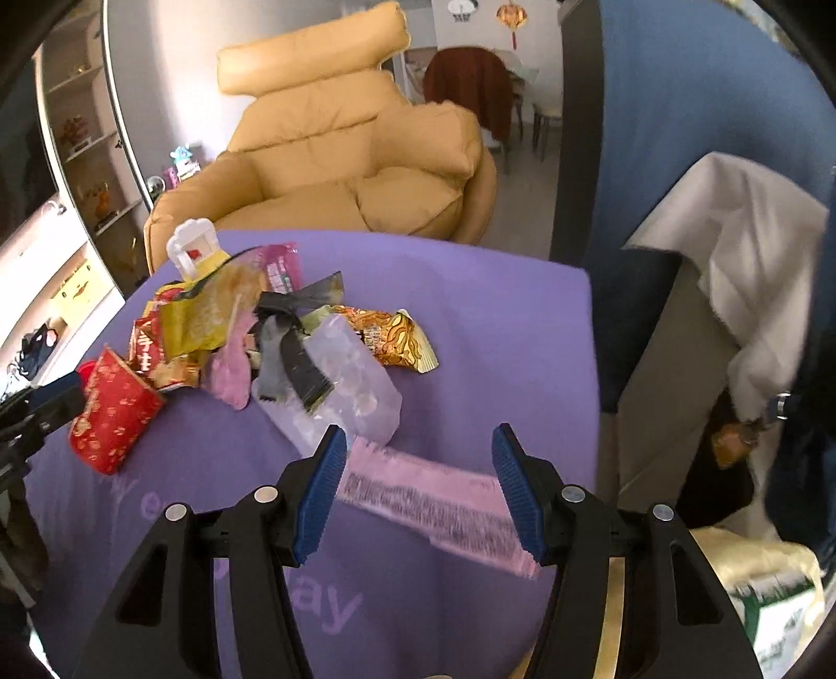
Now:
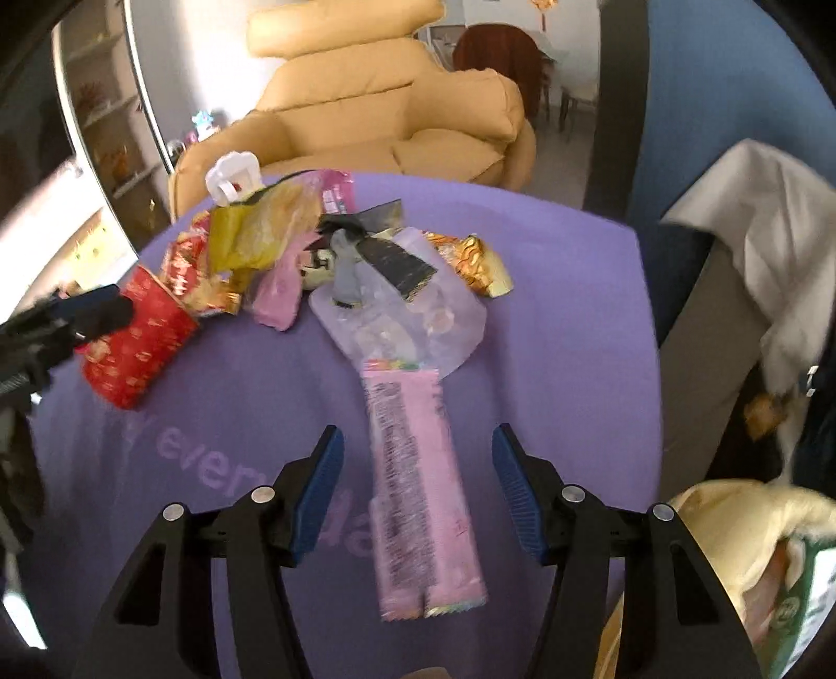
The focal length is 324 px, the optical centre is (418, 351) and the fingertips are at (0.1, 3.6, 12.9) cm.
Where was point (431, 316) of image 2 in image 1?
[357, 400]
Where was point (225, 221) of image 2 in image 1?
[174, 314]
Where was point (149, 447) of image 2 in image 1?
[132, 508]
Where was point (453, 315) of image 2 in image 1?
[375, 400]
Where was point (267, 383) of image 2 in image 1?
[223, 456]
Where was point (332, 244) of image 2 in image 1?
[262, 334]
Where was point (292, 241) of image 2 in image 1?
[238, 322]
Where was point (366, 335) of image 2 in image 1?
[301, 418]
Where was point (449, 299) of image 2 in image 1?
[372, 384]
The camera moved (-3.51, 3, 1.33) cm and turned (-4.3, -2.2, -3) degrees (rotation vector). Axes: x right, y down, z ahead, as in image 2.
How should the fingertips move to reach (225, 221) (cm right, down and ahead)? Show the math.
Match in image 1: (174, 314)
Lens distortion: too large to triangulate
Estimated depth ≈ 15.5 cm
Right of the camera ≈ -11.4 cm
Down from the camera ≈ -7.7 cm
Offset = (right, down, depth) − fingertips = (-11.4, -7.7, 15.5) − (0.1, 3.6, 12.9) = (-11.5, -11.3, 2.6) cm
Would the fingertips close on that exact spot? no
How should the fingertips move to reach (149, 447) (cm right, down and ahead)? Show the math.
Match in image 1: (132, 508)
Lens distortion: too large to triangulate
Estimated depth ≈ 14.4 cm
Right of the camera ≈ -16.9 cm
Down from the camera ≈ 6.0 cm
Offset = (right, down, depth) − fingertips = (-16.9, 6.0, 14.4) − (0.1, 3.6, 12.9) = (-17.0, 2.4, 1.5) cm
Would the fingertips close on that exact spot? no
